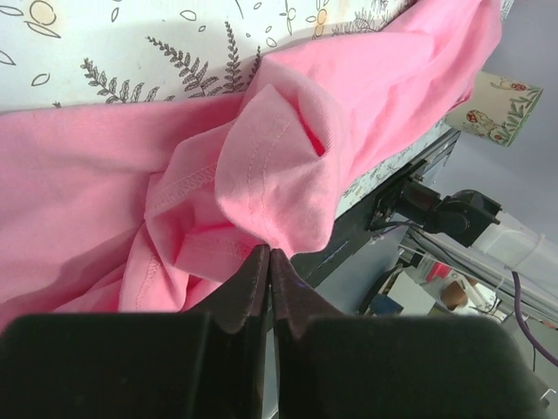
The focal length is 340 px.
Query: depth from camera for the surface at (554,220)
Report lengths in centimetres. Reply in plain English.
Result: The surface at (554,220) lies at roughly 71.5 cm from the camera.
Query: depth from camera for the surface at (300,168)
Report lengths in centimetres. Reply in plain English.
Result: The surface at (300,168) lies at roughly 13.6 cm from the camera.
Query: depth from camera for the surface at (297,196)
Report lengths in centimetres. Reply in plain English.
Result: The surface at (297,196) lies at roughly 14.2 cm from the camera.
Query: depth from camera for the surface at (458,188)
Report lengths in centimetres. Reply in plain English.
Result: The surface at (458,188) lies at roughly 82.0 cm from the camera.
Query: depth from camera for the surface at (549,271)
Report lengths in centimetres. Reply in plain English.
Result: The surface at (549,271) lies at roughly 47.2 cm from the camera.
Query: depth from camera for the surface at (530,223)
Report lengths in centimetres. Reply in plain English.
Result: The surface at (530,223) lies at roughly 74.9 cm from the camera.
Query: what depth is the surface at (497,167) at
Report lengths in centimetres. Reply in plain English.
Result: Measured from the camera, the surface at (497,167) is 74.3 cm away.
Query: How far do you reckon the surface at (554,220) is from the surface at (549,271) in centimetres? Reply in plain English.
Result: The 3D distance between the surface at (554,220) and the surface at (549,271) comes to 33.0 cm.
